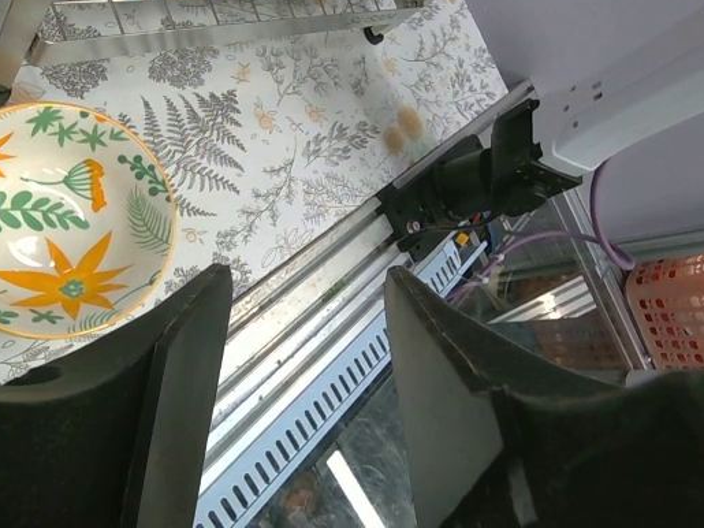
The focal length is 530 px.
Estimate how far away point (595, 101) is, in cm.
39.0
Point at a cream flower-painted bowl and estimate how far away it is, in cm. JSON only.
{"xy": [49, 207], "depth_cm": 31.0}
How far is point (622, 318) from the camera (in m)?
0.788
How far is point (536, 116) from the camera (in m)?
0.447
